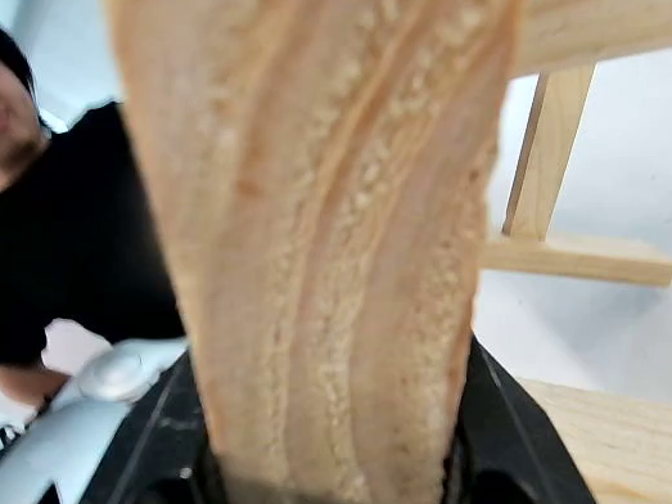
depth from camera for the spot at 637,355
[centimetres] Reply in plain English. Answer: Along the camera's viewing axis, the spot at 637,355 is 27.2 cm out.
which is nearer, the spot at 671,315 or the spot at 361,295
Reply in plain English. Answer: When the spot at 671,315 and the spot at 361,295 are compared by distance to the camera, the closer is the spot at 361,295.
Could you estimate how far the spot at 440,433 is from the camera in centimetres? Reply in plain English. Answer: Looking through the camera, the spot at 440,433 is about 5.6 cm away.
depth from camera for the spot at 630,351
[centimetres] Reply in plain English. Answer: Seen from the camera, the spot at 630,351 lies at a depth of 27.8 cm.
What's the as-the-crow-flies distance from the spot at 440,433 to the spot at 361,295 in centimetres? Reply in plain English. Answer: The distance of the spot at 440,433 from the spot at 361,295 is about 2.4 cm.
